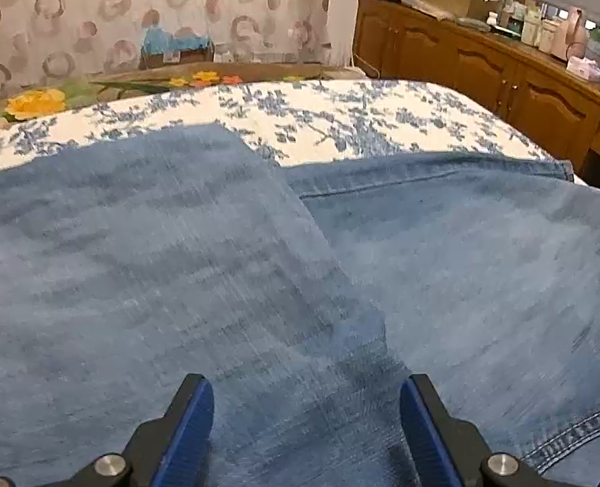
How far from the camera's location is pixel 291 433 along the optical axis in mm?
125

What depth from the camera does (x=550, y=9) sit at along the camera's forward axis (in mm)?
1484

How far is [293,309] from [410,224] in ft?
0.39

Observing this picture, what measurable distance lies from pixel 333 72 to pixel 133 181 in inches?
56.56

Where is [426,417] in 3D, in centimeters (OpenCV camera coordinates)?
(3.1, 4.2, 9.0)

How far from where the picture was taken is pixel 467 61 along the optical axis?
59.43 inches

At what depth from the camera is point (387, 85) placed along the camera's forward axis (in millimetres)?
476

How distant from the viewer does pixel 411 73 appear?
6.122 ft

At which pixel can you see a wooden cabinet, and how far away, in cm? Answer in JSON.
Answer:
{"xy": [502, 67], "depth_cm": 134.9}

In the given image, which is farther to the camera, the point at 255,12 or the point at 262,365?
the point at 255,12

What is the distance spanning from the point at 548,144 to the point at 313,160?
1.30 m

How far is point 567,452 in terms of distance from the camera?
0.422ft

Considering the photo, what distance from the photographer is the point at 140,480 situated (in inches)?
2.60

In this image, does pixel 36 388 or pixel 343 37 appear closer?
pixel 36 388

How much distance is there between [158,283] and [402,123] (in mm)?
304

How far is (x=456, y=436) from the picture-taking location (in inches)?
3.19

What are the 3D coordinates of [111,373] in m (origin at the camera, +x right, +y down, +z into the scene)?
(-0.068, 0.045, 0.132)

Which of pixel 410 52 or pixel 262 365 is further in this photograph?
pixel 410 52
